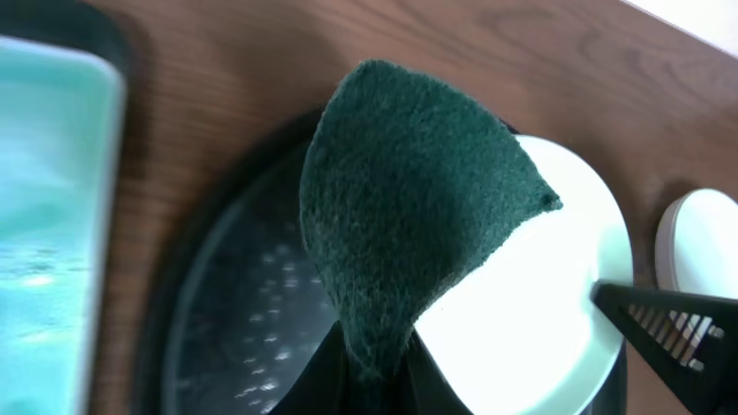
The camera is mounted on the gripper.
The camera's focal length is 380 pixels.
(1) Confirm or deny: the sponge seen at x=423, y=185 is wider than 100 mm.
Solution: No.
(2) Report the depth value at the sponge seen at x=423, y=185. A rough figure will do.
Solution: Approx. 0.09 m.
